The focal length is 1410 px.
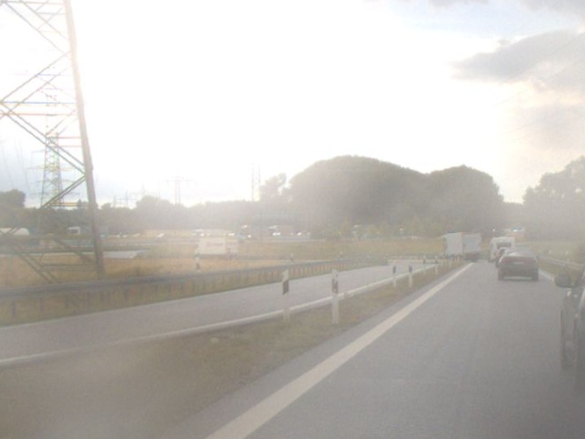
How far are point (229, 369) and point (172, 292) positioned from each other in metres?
34.3

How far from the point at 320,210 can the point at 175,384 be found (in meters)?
12.8

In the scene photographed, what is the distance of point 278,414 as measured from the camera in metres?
13.1

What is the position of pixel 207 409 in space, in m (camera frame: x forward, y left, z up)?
(13.90, 0.80, -1.75)

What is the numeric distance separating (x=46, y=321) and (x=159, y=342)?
13.7m

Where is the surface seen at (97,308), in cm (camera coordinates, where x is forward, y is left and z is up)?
(4137, 546, -243)

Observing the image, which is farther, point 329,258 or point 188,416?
point 329,258

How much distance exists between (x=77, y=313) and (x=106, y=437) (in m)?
27.0

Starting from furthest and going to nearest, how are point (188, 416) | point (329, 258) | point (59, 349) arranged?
point (329, 258)
point (59, 349)
point (188, 416)

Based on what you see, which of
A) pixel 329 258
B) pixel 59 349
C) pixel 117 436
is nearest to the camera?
pixel 117 436

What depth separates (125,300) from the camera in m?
43.0

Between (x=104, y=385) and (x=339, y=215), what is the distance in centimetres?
1303

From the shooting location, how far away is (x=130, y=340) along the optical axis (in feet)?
78.4

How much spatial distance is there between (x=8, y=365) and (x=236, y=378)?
154 inches

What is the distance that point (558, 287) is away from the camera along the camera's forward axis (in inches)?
552

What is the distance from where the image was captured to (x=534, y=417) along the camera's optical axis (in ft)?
42.1

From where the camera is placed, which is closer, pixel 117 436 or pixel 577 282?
pixel 117 436

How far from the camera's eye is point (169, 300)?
4849cm

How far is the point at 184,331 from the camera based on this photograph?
26.6 m

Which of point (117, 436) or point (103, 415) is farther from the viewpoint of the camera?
point (103, 415)

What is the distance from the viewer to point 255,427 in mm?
12081

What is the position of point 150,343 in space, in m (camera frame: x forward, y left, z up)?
(23.08, 2.24, -1.88)

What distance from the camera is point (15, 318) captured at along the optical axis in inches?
1415
